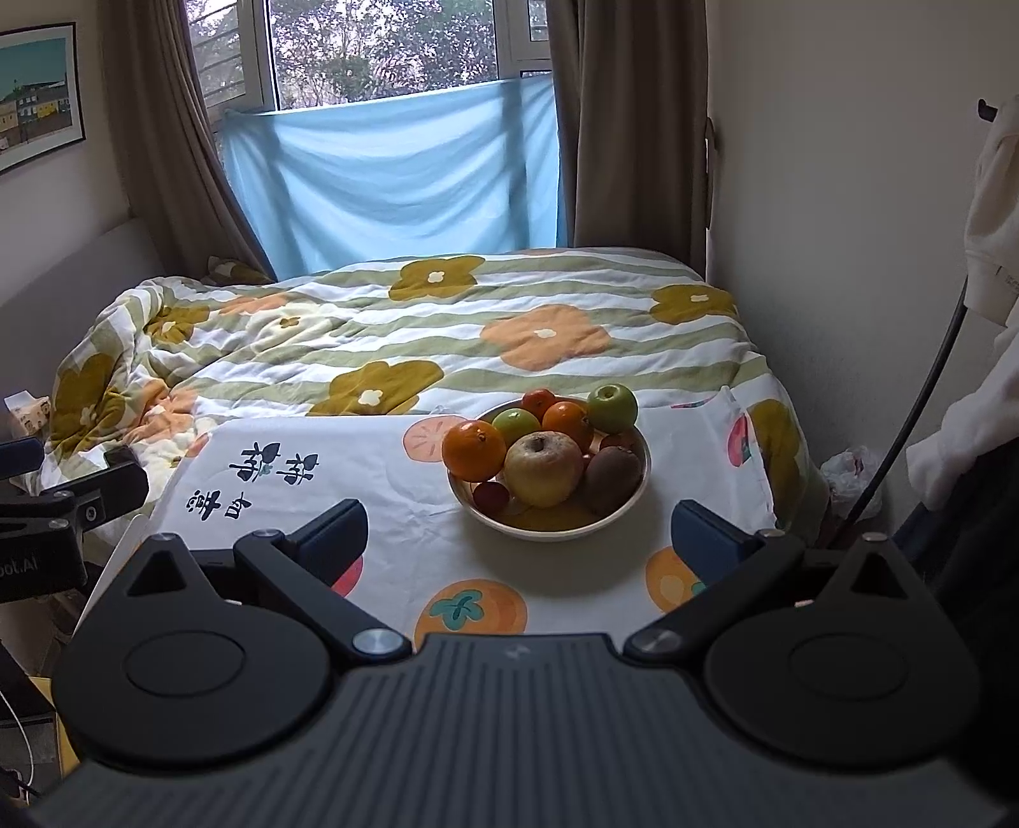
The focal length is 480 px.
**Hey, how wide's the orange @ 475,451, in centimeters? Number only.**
6.1

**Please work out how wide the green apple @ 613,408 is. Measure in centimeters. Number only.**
5.2

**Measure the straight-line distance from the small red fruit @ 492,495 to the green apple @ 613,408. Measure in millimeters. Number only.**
146

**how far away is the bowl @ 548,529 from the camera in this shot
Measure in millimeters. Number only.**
425

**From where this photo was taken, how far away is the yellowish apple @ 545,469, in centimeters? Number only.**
41.5

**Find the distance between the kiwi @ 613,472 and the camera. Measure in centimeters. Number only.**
42.7

